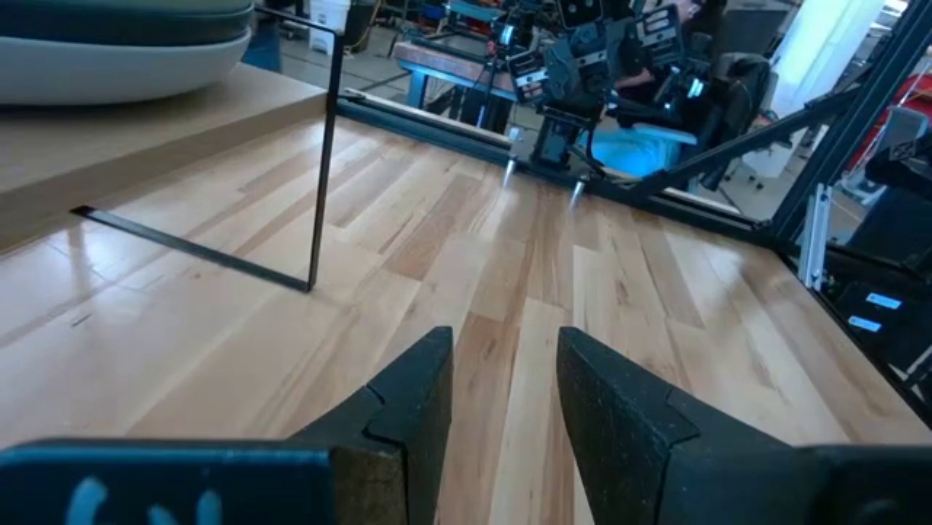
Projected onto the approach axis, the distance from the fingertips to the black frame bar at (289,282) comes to 22.8 cm.
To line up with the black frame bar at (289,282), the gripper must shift left.
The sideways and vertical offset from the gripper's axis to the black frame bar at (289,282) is 14.5 cm to the left and 7.5 cm down.
